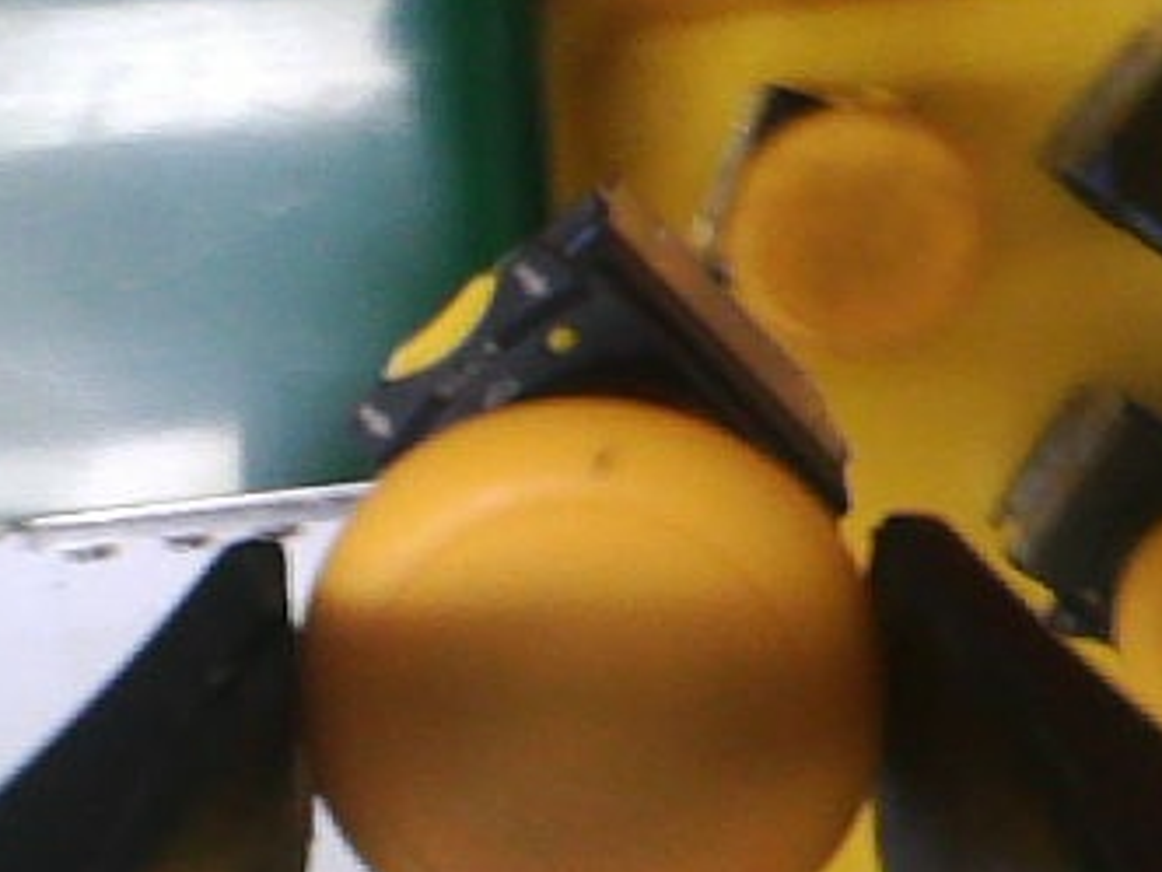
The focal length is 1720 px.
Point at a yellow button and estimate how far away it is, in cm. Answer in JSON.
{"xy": [593, 705], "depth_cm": 9.9}
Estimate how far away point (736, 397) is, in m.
0.113
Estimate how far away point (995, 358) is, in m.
0.325
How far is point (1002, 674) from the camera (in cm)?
9.1
